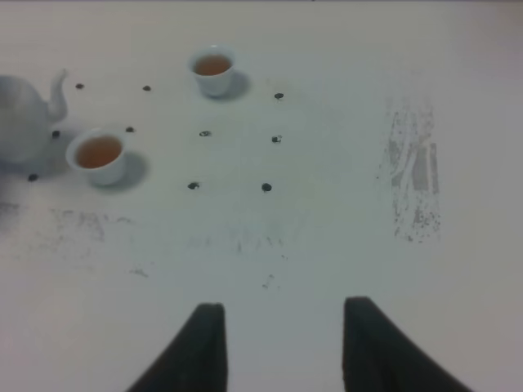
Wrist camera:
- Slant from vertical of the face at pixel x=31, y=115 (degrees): 9
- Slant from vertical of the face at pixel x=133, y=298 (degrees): 90
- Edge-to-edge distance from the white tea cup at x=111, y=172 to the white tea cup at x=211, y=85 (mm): 110
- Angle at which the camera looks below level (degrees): 50
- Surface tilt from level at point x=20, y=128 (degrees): 76
